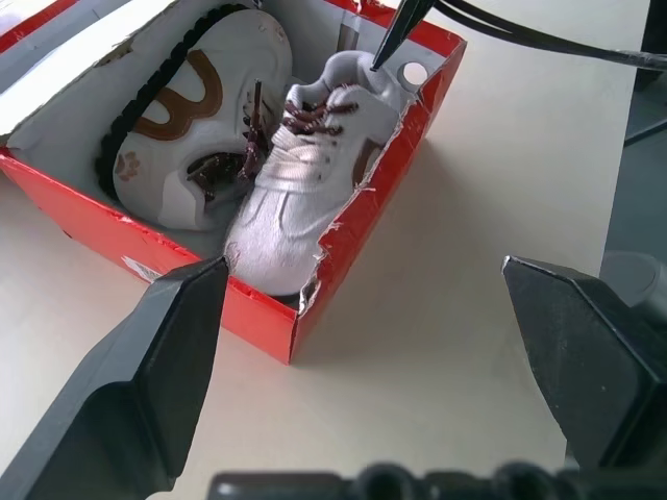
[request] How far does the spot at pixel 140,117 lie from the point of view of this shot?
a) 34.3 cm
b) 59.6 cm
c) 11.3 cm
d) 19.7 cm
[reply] d
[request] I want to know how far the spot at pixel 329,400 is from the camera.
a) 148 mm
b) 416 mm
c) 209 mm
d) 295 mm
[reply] c
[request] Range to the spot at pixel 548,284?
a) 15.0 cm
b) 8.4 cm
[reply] b
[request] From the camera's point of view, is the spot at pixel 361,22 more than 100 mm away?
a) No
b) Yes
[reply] b
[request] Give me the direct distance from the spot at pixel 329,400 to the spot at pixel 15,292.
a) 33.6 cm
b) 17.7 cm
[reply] b
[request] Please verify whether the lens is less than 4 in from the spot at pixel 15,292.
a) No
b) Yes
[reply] a
